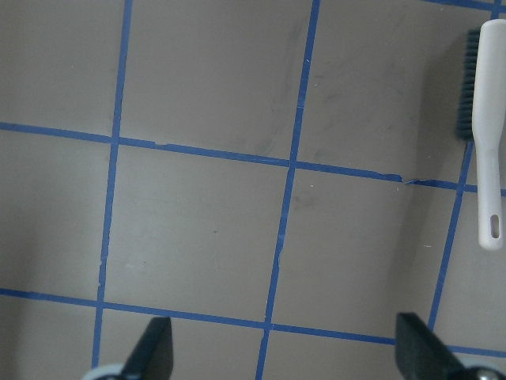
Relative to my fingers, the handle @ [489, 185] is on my right.
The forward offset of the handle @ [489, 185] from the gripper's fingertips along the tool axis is 0.281 m.
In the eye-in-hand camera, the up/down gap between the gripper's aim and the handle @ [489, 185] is 0.037 m up.
